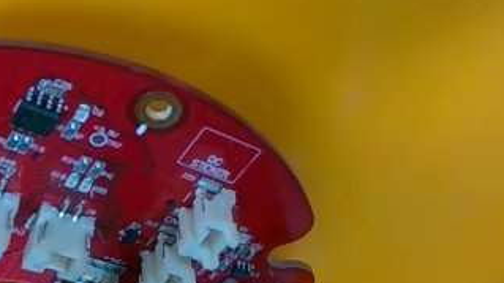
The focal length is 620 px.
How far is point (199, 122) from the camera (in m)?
0.09
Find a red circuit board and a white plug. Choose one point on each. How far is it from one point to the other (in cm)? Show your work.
Red circuit board: at (141, 181), depth ~ 9.1 cm
White plug: at (207, 230), depth ~ 9.1 cm
Offset in the image plane ~ 1.2 cm
Depth offset = 9.1 - 9.1 = 0.0 cm
Distance = sqrt(offset in the image plane**2 + depth offset**2) = sqrt(1.2**2 + 0.0**2) = 1.2 cm
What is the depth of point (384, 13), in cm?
9.6
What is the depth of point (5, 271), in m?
0.10
